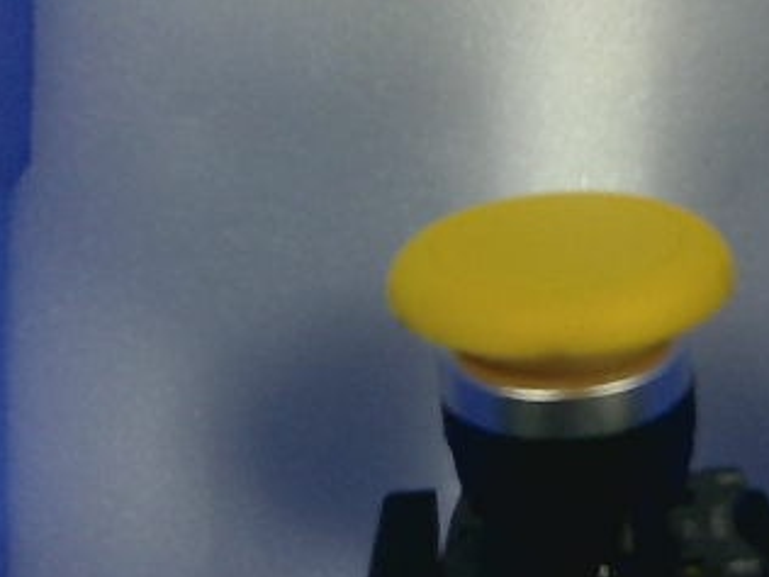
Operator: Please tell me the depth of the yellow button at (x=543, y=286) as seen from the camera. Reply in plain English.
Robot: Looks like 0.135m.
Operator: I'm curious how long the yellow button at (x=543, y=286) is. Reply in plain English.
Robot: Looks like 0.043m.
